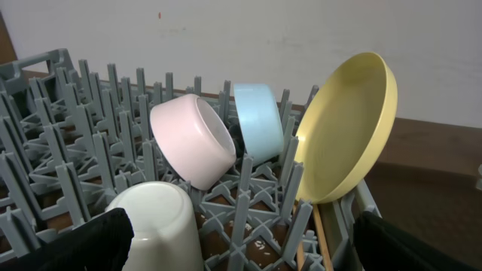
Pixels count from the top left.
**gripper aperture needed for the light blue bowl at x=257, y=108? Use centimetres.**
4.8 centimetres

**Longest visible extent of the light blue bowl at x=257, y=108? Use centimetres.**
9.7 centimetres

